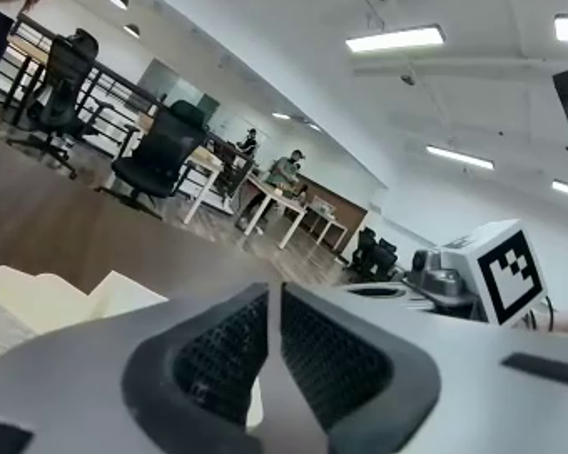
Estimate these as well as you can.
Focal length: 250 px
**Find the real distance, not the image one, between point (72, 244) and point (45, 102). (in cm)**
185 centimeters

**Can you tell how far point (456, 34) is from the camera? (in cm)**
214 centimeters

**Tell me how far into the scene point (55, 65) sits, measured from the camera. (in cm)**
118 centimeters

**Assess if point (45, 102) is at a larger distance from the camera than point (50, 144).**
no

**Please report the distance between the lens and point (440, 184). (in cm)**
522 centimeters

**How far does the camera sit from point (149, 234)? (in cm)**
60 centimeters

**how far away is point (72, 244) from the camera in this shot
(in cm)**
38 centimeters

